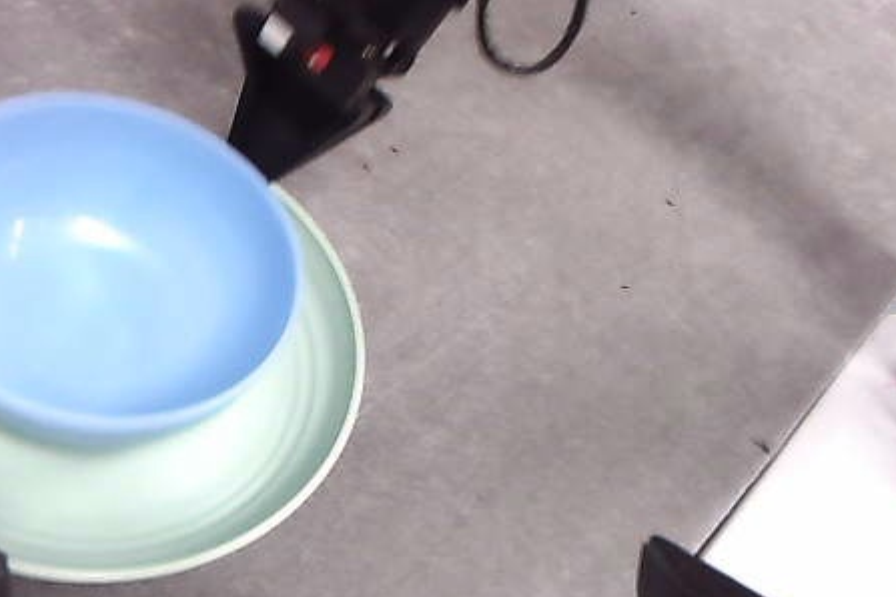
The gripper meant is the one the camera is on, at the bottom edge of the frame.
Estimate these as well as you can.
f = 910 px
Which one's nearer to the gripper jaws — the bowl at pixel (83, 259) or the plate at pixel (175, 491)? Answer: the plate
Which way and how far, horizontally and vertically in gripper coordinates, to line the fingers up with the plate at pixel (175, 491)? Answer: 51 mm left and 78 mm down
